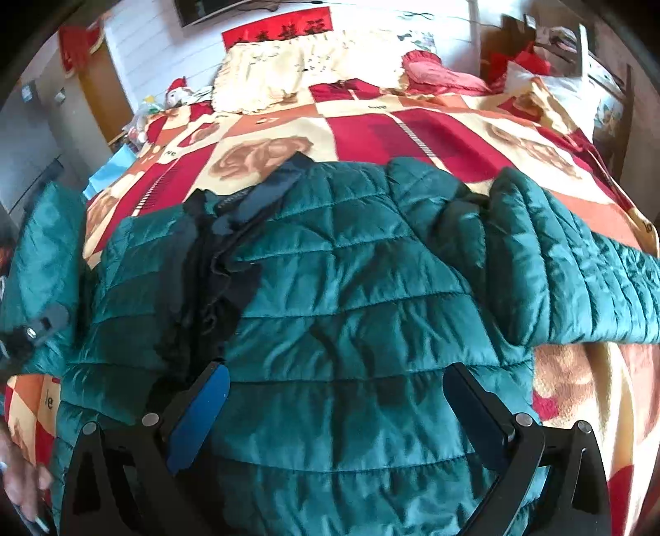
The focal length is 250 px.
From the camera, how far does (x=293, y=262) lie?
7.59 inches

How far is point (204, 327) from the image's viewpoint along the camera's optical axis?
16.0 centimetres

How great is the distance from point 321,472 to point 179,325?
14.2cm

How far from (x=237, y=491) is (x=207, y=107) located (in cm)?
108.4

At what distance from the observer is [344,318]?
0.159m

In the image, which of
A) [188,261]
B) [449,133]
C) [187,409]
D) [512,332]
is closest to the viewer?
[187,409]

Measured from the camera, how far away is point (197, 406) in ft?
0.250

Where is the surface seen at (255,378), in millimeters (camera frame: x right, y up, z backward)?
(-45, -51, -140)

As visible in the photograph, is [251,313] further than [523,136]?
No

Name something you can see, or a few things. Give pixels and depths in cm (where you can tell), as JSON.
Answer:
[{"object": "patterned bedspread", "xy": [371, 128], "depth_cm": 38.9}, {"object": "cream pillows", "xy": [289, 70]}]

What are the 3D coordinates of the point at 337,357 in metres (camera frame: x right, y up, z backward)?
(0.003, -0.037, -0.143)

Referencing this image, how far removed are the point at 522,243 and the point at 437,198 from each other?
0.088m

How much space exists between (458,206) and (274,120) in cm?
61.7

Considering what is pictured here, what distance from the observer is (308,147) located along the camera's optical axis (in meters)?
0.366

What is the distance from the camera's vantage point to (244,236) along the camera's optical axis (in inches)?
7.87

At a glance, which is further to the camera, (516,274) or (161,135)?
(161,135)

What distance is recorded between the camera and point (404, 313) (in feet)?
0.490

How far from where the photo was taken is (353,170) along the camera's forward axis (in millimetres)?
235
